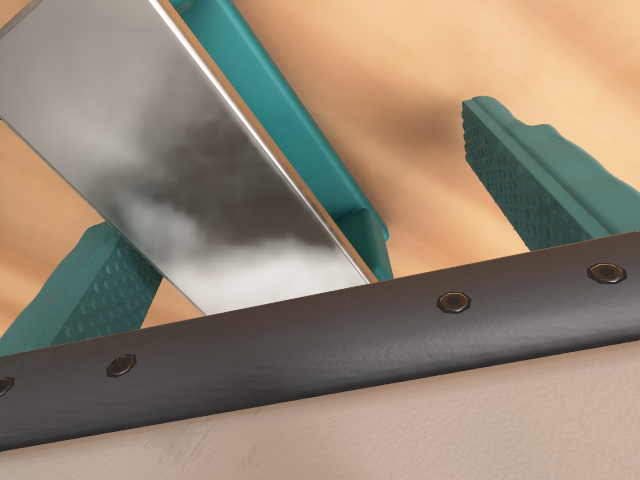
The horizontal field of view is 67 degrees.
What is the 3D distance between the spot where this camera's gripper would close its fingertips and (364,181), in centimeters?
3.2

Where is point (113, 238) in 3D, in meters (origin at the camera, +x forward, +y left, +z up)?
(0.142, 0.060, 0.000)

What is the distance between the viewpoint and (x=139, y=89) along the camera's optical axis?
0.113m

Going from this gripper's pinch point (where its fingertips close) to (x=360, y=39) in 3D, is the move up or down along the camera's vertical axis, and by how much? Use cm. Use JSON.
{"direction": "up", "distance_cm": 4.6}

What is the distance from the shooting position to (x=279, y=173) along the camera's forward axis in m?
0.124

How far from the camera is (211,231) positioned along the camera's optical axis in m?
0.133

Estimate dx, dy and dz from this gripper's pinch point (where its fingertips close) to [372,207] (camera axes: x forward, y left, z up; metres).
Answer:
(0.024, -0.024, -0.014)

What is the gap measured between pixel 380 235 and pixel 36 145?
0.392 ft

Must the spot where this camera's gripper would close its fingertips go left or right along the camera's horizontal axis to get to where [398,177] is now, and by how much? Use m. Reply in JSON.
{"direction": "right", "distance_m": 0.035}

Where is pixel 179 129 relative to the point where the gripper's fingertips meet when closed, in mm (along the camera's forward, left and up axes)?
(-66, 32, -1)

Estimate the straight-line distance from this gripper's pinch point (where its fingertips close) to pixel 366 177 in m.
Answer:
0.032

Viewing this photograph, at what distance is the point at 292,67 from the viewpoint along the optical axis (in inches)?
7.22

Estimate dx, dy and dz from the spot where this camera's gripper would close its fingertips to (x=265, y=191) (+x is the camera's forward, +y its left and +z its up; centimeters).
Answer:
(-5.7, 1.2, -1.5)

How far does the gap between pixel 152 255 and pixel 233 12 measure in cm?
8.7

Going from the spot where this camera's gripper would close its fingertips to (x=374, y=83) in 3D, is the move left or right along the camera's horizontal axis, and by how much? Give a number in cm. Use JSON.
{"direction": "right", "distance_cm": 2.3}

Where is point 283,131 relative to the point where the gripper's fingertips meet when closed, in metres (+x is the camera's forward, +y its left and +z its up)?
(0.000, 0.012, 0.013)

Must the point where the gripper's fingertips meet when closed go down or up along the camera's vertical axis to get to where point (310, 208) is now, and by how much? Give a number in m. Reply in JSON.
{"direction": "down", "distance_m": 0.019}

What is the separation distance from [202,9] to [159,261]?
86mm

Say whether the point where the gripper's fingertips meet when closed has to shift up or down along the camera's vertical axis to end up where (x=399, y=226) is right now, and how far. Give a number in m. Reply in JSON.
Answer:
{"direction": "down", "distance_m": 0.022}

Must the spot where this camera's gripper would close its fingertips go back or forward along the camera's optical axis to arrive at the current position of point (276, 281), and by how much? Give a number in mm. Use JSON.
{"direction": "back", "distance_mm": 42}
